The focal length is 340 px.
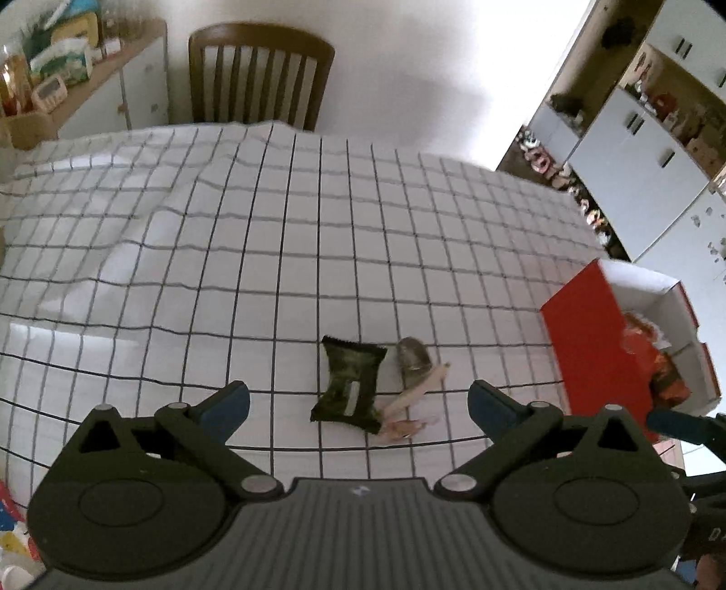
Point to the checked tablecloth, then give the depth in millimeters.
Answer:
[272, 254], 325 millimeters

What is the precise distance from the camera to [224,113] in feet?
2.942

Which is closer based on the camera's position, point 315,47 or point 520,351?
point 520,351

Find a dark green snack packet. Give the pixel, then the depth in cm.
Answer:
(352,386), 24.6 cm

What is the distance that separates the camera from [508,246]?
423 mm

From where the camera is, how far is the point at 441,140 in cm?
112.0

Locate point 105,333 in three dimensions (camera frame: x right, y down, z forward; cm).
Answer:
(-22.3, 2.7, 23.8)

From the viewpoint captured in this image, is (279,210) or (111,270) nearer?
(111,270)

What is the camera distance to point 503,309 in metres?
0.362

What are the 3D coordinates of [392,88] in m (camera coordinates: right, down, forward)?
(0.107, -0.687, 0.931)

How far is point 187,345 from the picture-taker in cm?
25.7

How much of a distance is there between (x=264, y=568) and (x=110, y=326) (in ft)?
0.956

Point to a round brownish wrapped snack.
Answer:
(412, 359)

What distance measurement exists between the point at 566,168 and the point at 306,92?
7.091 ft

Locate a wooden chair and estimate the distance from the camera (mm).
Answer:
[261, 77], 814 mm

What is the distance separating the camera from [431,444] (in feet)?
0.869

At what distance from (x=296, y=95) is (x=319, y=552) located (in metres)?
1.030

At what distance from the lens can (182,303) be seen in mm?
274

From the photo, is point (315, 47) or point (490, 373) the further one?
point (315, 47)

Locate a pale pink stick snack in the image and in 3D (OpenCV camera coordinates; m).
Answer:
[415, 400], at (0.048, 0.082, 0.277)

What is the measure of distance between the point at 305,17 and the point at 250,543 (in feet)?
3.505

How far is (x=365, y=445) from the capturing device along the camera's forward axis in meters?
0.253
